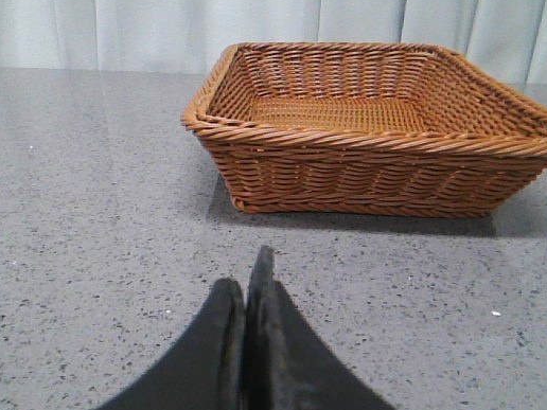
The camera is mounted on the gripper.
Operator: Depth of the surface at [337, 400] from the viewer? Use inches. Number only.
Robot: 2.6
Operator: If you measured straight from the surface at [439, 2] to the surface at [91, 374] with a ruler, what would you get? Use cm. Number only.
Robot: 67.1
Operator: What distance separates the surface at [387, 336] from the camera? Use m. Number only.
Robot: 0.240
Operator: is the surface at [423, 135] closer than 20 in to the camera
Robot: Yes
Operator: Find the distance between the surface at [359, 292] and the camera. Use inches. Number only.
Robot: 10.6
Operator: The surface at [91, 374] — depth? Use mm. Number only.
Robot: 211
